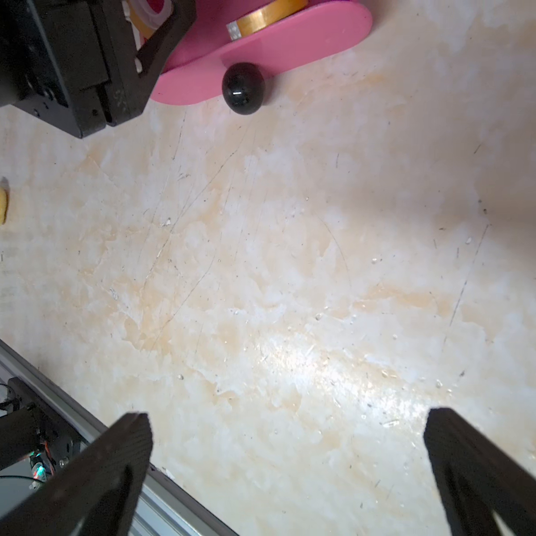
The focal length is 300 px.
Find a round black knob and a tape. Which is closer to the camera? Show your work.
Round black knob: pixel (244, 86), depth ≈ 20.5 cm
Tape: pixel (256, 25), depth ≈ 17.5 cm
Depths: 17.5 < 20.5
Closer: tape
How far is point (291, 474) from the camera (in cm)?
23.7
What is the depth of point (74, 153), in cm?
37.7
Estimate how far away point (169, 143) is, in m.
0.292
